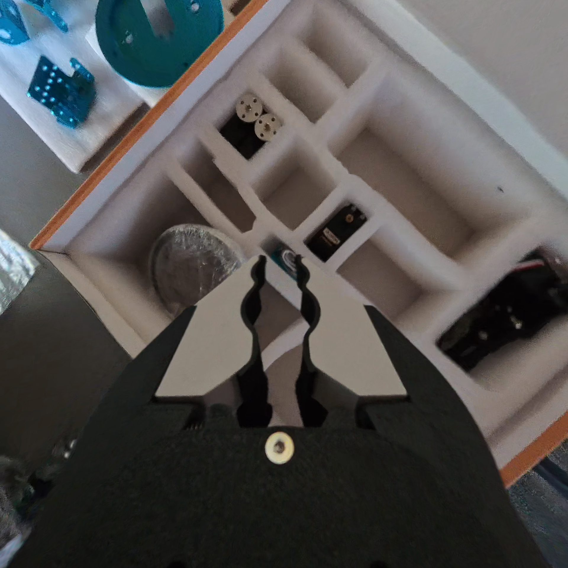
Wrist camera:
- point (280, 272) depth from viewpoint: 0.18 metres
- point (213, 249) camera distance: 0.17 metres
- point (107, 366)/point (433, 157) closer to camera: point (433, 157)
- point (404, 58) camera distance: 0.17 metres
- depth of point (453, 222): 0.22 metres
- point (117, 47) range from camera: 0.23 metres
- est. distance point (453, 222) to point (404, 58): 0.13 metres
